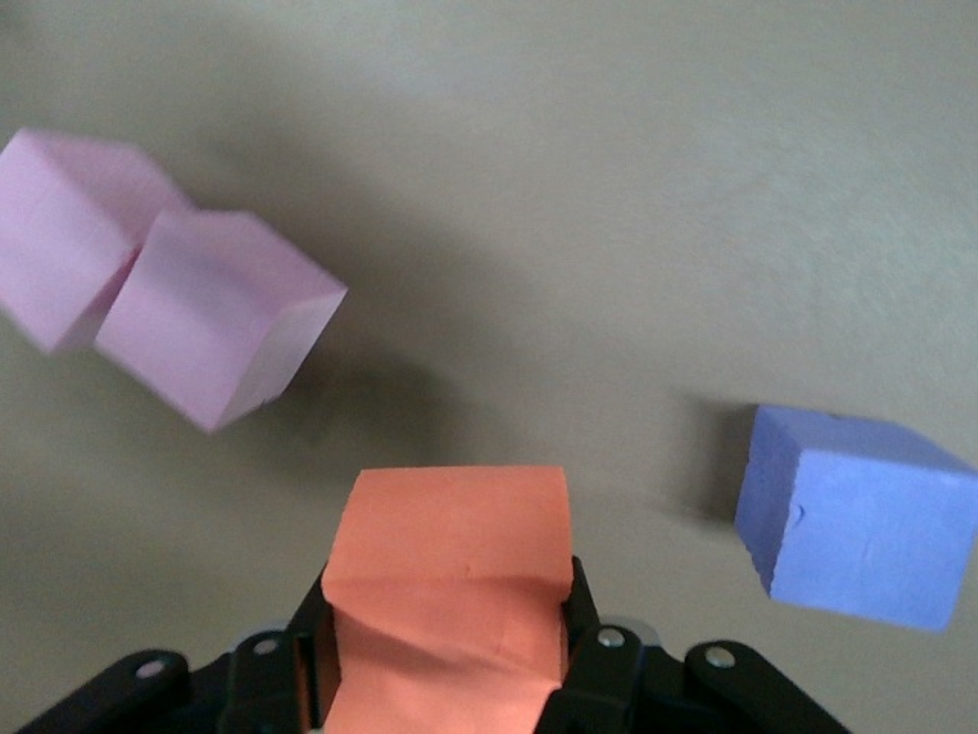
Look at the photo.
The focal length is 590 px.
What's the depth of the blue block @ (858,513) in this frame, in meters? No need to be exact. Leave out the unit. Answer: 0.20
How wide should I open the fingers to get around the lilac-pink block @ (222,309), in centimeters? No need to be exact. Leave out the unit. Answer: 8
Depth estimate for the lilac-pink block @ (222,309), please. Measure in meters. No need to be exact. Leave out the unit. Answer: 0.22
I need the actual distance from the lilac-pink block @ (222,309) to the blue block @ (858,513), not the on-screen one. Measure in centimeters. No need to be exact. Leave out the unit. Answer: 24
